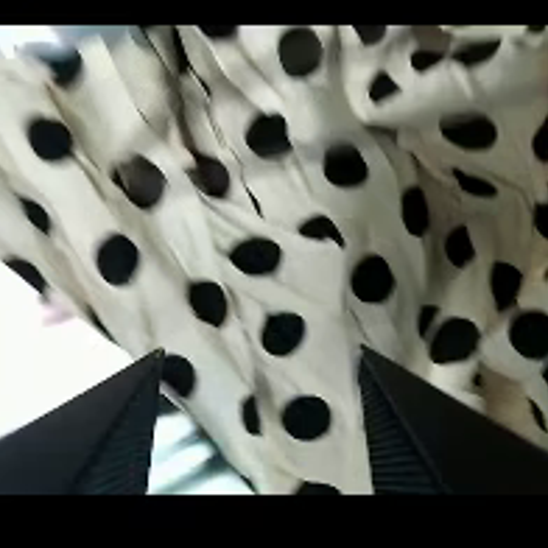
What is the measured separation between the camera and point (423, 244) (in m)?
0.364

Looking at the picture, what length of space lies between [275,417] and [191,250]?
0.310 ft

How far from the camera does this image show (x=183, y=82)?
0.323 m

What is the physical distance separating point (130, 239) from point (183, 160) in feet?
0.148

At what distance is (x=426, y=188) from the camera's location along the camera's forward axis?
1.200ft

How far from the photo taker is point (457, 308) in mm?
364

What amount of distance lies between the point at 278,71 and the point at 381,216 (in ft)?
0.300

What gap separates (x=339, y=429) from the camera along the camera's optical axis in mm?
342

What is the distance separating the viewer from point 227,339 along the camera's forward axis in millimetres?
319

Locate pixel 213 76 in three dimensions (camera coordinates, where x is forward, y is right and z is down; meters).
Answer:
(0.323, -0.029, -0.095)

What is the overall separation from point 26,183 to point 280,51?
13.7 cm

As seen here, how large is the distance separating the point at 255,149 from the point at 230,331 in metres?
0.090

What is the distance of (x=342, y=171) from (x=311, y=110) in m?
0.035

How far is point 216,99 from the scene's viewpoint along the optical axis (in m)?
0.325

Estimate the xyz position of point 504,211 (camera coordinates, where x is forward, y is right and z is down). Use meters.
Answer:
(0.369, 0.124, -0.034)

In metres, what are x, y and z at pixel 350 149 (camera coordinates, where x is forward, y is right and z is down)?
(0.347, 0.039, -0.064)

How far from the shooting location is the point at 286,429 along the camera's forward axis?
33.8 cm

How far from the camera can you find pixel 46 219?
0.302 m
